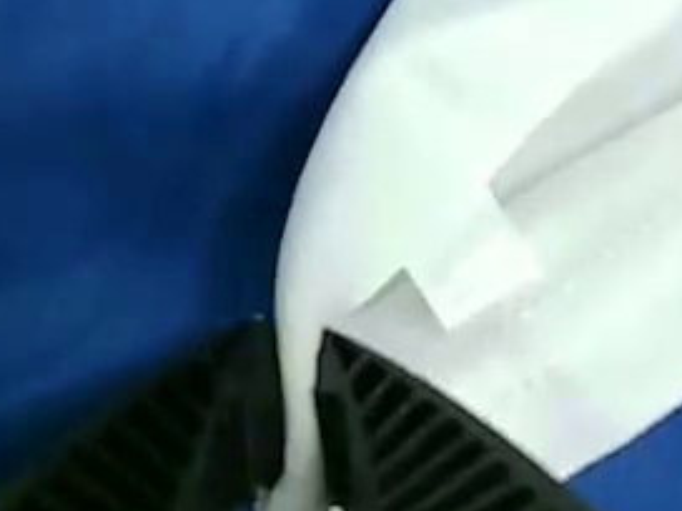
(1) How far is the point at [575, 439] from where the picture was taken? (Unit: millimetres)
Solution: 147 mm
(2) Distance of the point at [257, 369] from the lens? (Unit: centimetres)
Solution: 12.3 cm
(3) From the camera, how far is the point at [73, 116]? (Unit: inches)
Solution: 5.1 in
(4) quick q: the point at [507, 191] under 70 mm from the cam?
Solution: no
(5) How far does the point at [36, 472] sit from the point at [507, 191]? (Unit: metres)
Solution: 0.065 m
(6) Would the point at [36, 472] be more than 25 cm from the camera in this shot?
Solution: no
